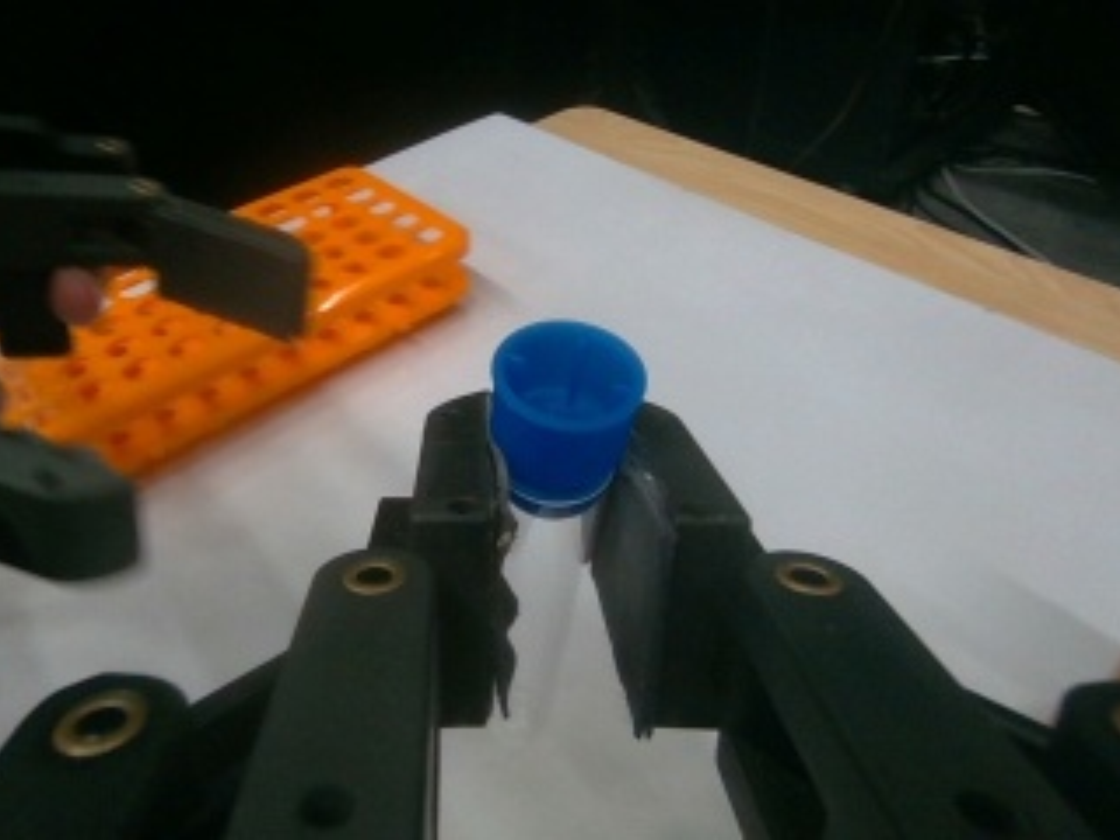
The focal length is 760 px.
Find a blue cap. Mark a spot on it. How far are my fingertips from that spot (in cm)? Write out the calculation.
Where the fingertips would meet: pixel (531, 463), depth ≈ 11.2 cm
Blue cap: pixel (568, 369), depth ≈ 7.6 cm
Ahead = object depth - fingertip depth = 7.6 - 11.2 = -3.6 cm
Right of the fingertips ≈ 0.1 cm
Down from the fingertips ≈ -1.1 cm
Straight-line distance = √(ahead² + right² + down²) = √((-3.6)² + 0.1² + (-1.1)²) = 3.8 cm
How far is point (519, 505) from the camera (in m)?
0.080
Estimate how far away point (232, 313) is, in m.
0.187
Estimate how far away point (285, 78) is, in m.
1.080
